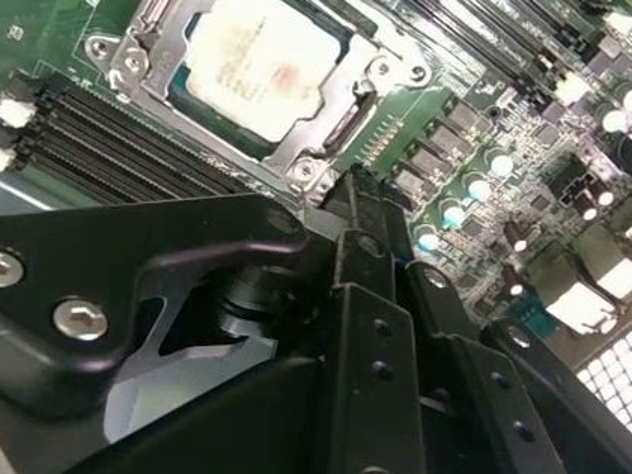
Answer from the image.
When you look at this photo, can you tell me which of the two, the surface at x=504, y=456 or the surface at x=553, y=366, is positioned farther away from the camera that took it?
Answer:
The surface at x=553, y=366 is the farther one.
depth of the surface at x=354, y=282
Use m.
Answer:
That's 0.110 metres.
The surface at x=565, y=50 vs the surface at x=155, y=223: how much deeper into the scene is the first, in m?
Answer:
Approximately 0.099 metres.
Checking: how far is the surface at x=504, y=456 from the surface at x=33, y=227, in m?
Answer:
They're about 0.068 metres apart.
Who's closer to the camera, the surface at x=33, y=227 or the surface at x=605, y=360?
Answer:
Pretty sure it's the surface at x=33, y=227.
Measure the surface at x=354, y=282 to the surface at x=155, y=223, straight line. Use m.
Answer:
My estimate is 0.037 metres.
